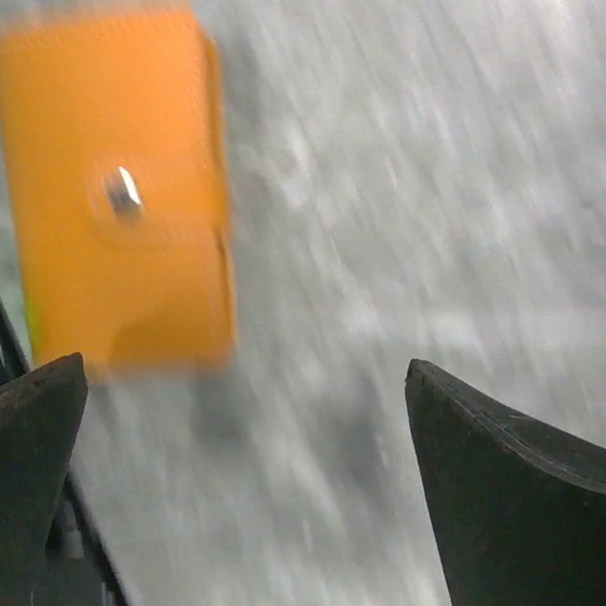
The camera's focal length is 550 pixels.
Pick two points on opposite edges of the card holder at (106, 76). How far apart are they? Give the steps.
Physical span ≈ 6.9 cm
Edge pixels: (11, 198), (226, 183)
Span in the image = √((226 - 11)² + (198 - 183)²) = 216 px
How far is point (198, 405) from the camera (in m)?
0.201
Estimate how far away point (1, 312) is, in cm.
20.8
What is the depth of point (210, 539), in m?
0.212
